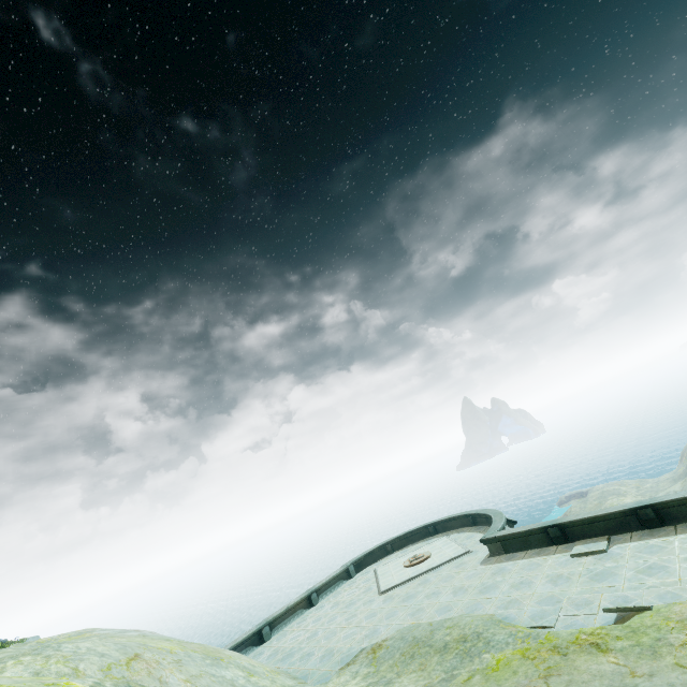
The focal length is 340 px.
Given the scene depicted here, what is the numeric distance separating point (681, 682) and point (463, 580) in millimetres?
11254

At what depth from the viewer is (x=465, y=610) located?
13484 mm

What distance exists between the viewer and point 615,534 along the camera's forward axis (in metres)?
14.3

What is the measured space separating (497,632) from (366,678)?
4.47 metres

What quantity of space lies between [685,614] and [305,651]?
1506 cm

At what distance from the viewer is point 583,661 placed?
304 inches

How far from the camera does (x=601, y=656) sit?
7.64m

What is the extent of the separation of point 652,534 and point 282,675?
50.2 ft

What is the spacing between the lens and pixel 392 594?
1842 cm

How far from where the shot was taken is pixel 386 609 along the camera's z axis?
16781 mm

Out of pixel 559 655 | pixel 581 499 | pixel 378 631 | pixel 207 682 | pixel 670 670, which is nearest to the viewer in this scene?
pixel 670 670

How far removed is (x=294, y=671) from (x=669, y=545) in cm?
1523

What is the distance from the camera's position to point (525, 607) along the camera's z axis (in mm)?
11945

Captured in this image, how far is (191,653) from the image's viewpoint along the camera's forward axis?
12547 millimetres

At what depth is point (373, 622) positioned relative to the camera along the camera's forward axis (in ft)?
52.5

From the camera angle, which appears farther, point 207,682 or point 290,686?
point 290,686

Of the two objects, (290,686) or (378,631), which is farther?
(378,631)

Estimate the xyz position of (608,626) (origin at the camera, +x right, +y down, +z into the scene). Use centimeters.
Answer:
(656, 701, 852)

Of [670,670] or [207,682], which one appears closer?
[670,670]

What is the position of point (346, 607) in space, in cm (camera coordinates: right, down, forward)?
(15, 1495, 1948)

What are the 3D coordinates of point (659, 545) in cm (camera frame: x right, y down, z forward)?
(1117, 715, 1213)

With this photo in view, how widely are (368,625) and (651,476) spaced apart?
295 ft

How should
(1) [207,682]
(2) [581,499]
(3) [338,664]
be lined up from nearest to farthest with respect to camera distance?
(1) [207,682] → (3) [338,664] → (2) [581,499]
